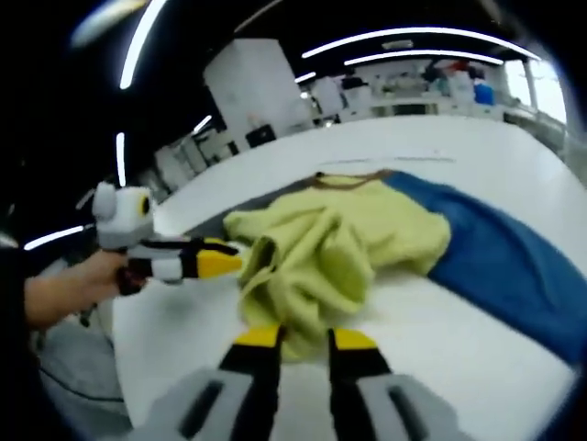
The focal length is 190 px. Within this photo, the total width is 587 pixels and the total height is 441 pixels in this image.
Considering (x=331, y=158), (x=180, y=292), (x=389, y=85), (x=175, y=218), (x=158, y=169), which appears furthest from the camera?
(x=158, y=169)

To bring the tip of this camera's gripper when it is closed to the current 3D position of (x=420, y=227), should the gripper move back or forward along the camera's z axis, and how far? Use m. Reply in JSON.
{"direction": "forward", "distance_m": 0.024}

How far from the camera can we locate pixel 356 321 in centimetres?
12.2

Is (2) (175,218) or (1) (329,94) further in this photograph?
(1) (329,94)

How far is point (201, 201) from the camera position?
0.605m

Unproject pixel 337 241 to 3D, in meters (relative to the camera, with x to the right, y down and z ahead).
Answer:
(0.022, 0.002, 0.117)

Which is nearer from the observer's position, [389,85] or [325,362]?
[325,362]

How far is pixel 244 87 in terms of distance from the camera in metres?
2.053

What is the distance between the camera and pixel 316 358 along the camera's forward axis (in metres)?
0.111

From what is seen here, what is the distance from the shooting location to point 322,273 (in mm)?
120

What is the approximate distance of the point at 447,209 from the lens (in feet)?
0.509

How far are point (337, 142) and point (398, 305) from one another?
0.546 m

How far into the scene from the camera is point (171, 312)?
201 millimetres

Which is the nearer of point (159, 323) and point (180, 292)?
point (159, 323)

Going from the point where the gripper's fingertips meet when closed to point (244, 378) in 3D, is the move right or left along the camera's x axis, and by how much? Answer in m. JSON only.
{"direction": "left", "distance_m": 0.033}

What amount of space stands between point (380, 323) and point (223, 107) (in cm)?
343.2

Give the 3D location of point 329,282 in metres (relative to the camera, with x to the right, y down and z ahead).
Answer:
(0.018, 0.028, 0.120)

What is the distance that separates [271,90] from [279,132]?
0.710 metres

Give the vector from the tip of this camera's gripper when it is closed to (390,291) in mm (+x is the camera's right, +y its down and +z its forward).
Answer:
(55, -15, 3)

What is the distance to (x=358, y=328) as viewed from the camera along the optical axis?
0.118m

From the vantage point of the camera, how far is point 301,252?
0.374 ft

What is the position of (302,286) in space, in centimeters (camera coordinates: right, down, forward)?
(0.0, 2.7, 10.8)

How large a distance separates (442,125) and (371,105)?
180.6 cm

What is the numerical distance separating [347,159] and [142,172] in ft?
19.117

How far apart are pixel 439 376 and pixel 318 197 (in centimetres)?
25.3

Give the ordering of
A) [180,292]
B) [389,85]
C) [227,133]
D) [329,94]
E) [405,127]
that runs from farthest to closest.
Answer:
1. [389,85]
2. [227,133]
3. [329,94]
4. [405,127]
5. [180,292]

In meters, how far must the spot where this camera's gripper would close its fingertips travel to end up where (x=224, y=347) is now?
0.089
